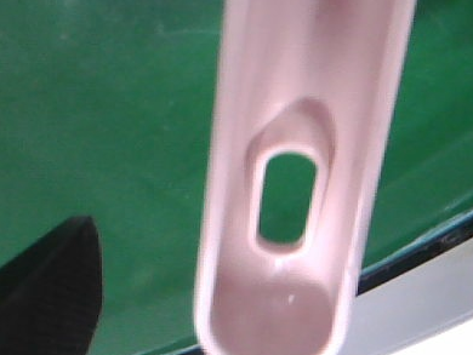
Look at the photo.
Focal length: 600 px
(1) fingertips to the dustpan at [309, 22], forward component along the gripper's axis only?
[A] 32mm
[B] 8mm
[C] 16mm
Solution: A
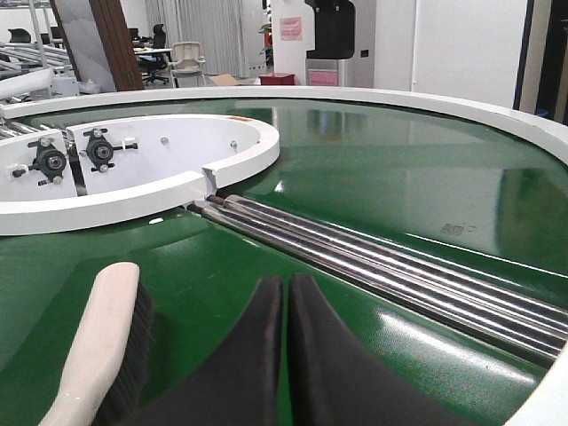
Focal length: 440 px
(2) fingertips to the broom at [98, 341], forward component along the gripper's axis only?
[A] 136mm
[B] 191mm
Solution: A
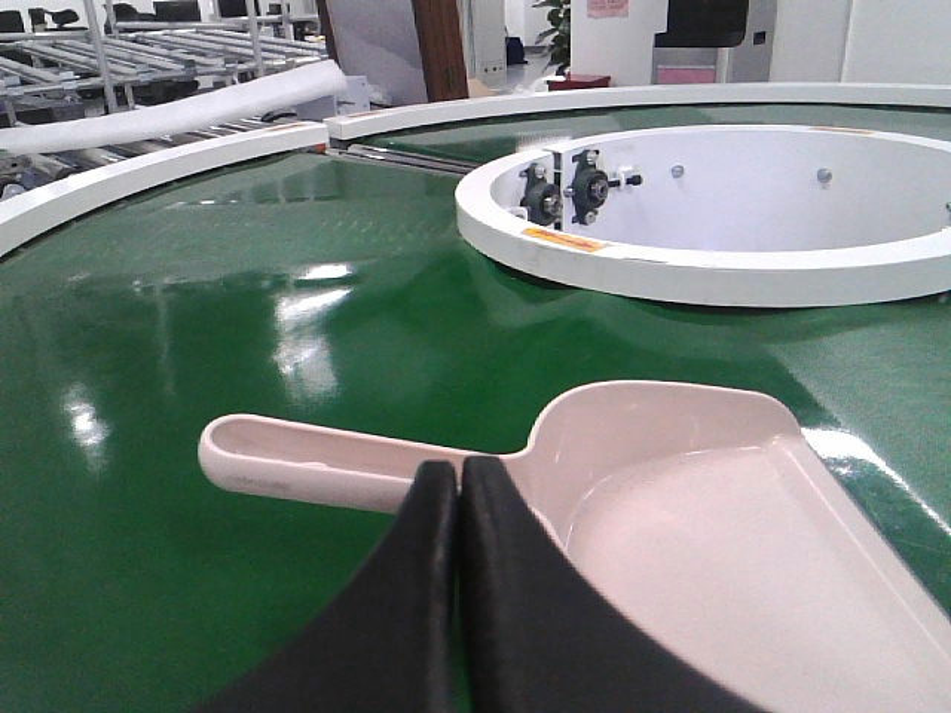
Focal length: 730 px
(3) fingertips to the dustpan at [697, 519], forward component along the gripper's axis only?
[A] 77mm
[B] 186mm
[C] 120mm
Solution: B
